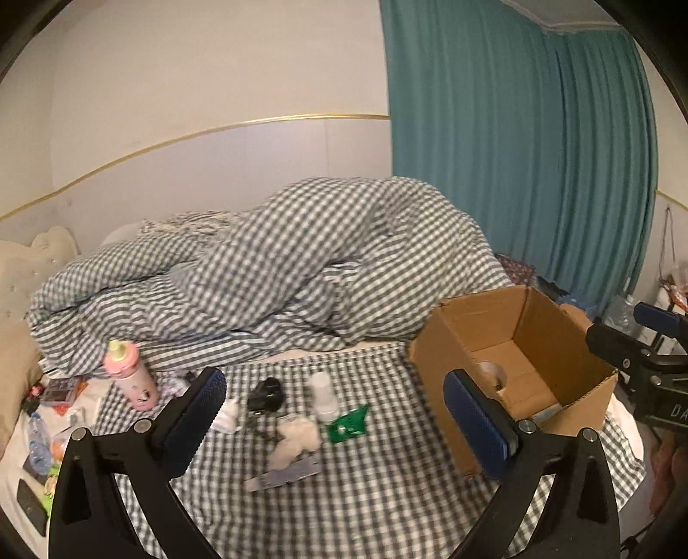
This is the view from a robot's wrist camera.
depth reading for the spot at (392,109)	1123 mm.
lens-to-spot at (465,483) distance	276 mm.
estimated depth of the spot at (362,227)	518 mm.
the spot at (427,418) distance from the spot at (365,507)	185 mm.
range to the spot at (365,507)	278 mm.
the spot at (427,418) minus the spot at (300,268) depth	-92 mm.
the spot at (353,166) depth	1215 mm.
